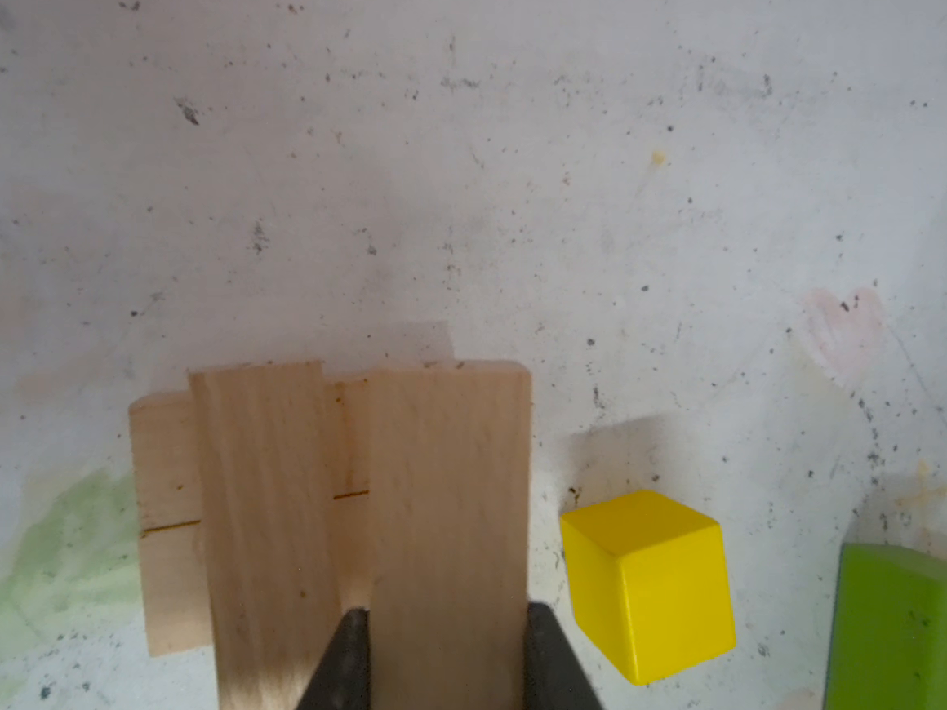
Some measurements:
Query: At which pixel can you see a tan plank, and how far away, in millimeters? Answer in JSON.
Result: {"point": [449, 503], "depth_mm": 84}
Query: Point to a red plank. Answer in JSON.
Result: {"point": null}
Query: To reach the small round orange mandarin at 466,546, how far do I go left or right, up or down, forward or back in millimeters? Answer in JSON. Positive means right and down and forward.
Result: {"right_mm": null, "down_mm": null, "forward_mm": null}
